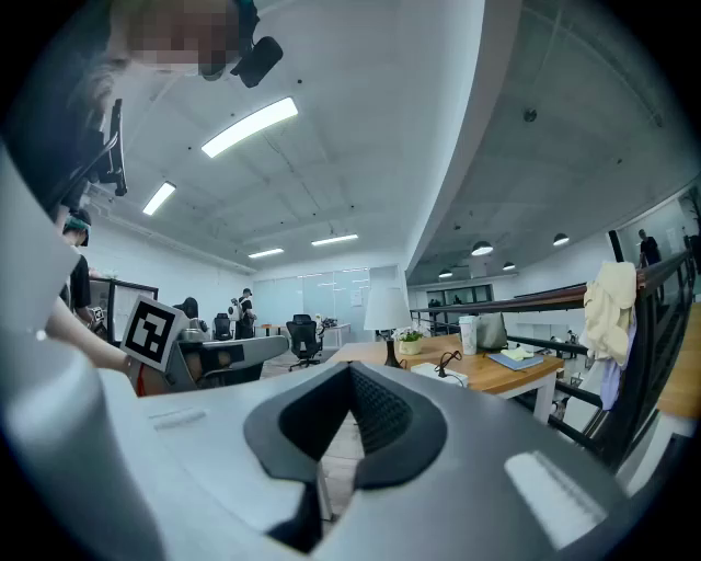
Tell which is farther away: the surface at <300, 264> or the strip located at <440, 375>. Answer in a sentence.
The surface at <300, 264> is the farther one.

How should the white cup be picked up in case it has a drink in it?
Gently, keeping it upright

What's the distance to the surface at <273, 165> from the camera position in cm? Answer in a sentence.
Its depth is about 255 cm.

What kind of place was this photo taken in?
It was taken in a bright indoor space that looks like an open office or workshop.

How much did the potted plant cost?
Can't tell from the photo

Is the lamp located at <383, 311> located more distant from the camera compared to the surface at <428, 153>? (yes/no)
No

